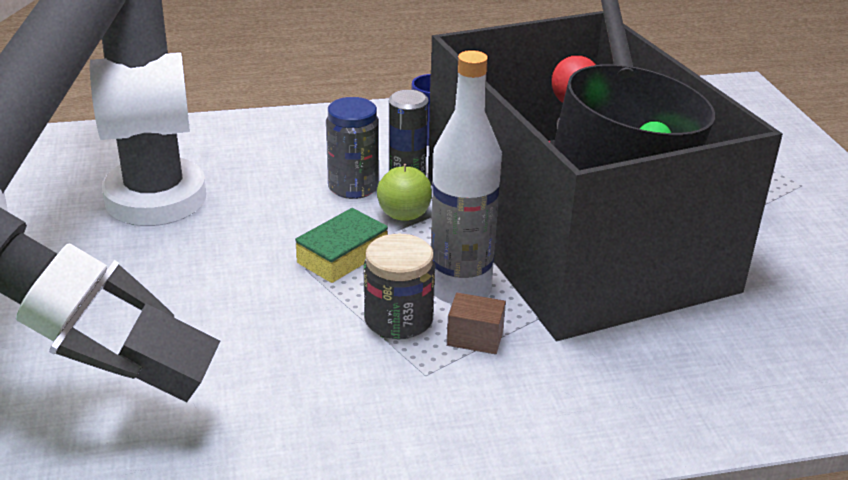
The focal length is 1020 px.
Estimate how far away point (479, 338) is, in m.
1.14
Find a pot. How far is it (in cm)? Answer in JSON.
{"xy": [627, 106], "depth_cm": 126.0}
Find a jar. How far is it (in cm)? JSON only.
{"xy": [399, 286], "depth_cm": 111.4}
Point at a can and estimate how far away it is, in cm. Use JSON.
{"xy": [408, 130], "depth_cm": 137.2}
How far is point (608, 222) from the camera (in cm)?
109.7
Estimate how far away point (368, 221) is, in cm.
129.3
